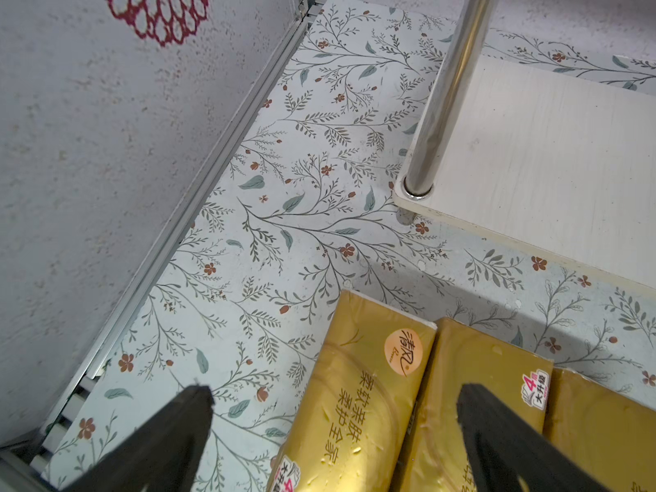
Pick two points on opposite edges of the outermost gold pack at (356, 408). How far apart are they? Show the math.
Physical size ≈ 7.6 cm
Edges: (306, 389), (406, 428)
Size in the image = √((406 − 306)² + (428 − 389)²) = 107 px
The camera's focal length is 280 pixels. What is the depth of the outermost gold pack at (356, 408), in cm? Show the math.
Distance = focal length × physical size ÷ size in the image = 280 × 7.6 ÷ 107 = 19.9 cm
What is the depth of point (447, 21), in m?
0.429
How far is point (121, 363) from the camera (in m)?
0.293
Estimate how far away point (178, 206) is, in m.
0.395
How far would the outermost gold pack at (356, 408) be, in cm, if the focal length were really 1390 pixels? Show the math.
Distance = focal length × physical size ÷ size in the image = 1390 × 7.6 ÷ 107 = 98.7 cm
